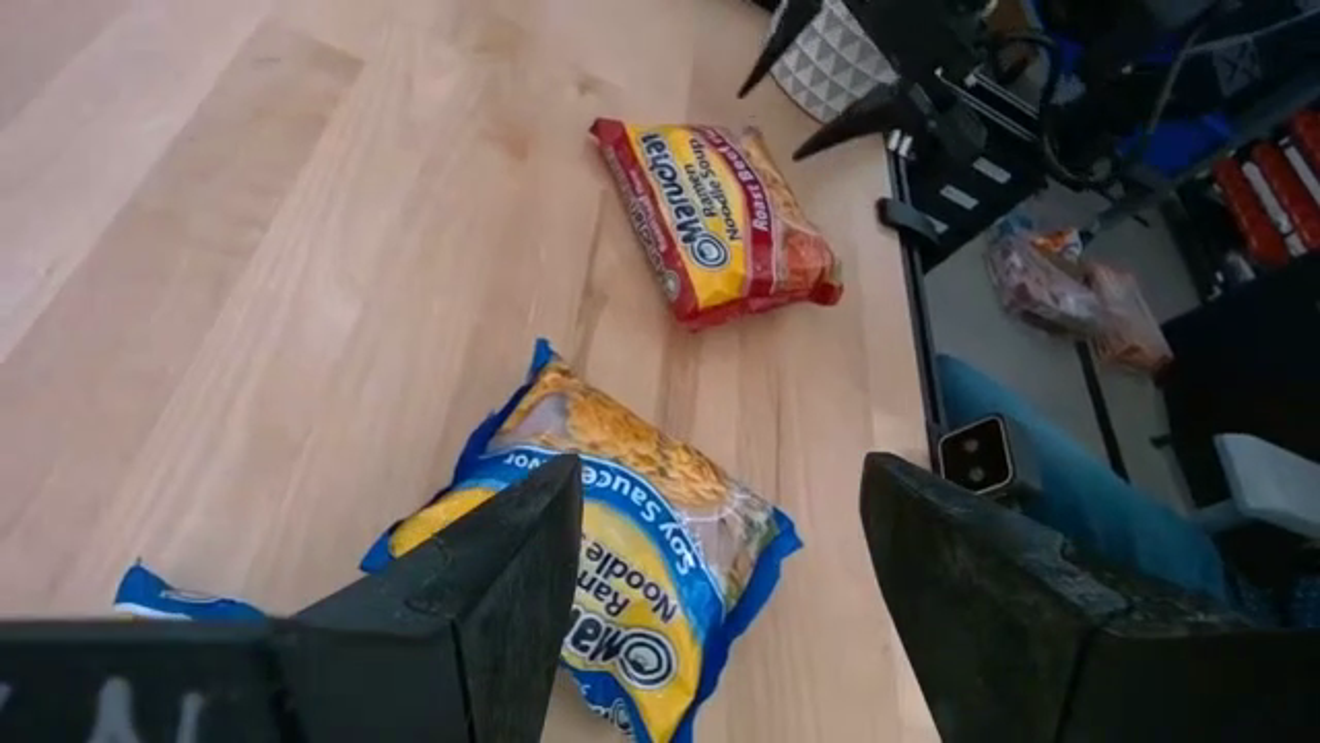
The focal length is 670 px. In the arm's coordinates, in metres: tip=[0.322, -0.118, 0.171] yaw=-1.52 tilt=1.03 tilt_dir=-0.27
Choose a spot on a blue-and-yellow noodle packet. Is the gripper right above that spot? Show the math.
Blue-and-yellow noodle packet: pixel (617, 541)
Going straight down, the gripper lands at: (468, 674)
Offset right in the image ≈ 0.034 m
Offset up in the image ≈ 0.039 m
Image right, in the arm's axes = (cos(yaw), sin(yaw)) = (cos(-1.52), sin(-1.52)) = (0.051, -0.999)
Image up, in the arm's axes = (-sin(yaw), cos(yaw)) = (0.999, 0.051)
Move = offset right × image right + offset up × image up = 0.034 × (0.051, -0.999) + 0.039 × (0.999, 0.051) = (0.041, -0.032) m
Target = tip + move = (0.322, -0.118) + (0.041, -0.032) = (0.363, -0.150) m
Length of the move = √(0.041² + (-0.032)²) = 0.052 m
Lined up (within 0.02 m)? 0.052 ≥ 0.02, so no
